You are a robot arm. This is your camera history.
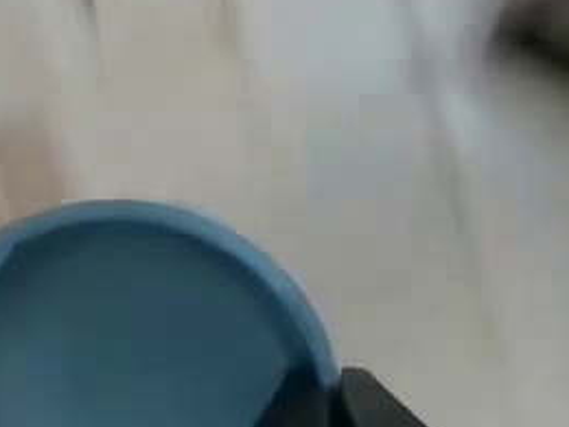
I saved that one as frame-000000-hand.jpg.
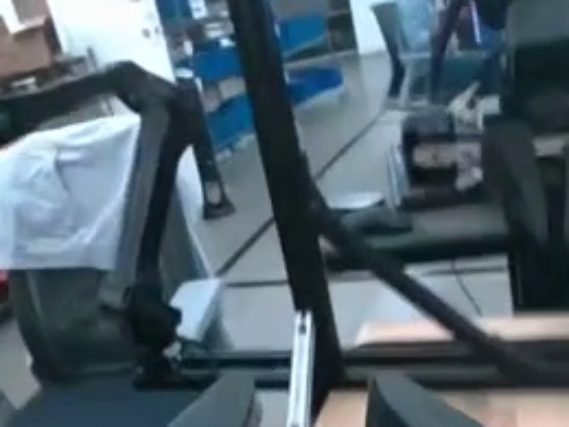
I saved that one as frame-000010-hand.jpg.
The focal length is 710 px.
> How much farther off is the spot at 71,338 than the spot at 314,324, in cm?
98.6
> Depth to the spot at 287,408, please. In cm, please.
88.3
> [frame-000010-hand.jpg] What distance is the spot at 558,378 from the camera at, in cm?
80.0
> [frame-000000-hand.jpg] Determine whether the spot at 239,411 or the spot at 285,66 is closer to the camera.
spot at 239,411
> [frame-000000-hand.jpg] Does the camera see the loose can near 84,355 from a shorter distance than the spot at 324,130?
Yes
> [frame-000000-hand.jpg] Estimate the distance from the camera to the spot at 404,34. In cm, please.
18.5
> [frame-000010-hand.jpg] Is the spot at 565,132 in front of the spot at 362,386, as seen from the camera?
Yes
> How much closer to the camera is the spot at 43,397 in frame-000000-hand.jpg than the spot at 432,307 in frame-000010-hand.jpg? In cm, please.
75.4
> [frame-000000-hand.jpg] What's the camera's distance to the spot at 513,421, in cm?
18.7
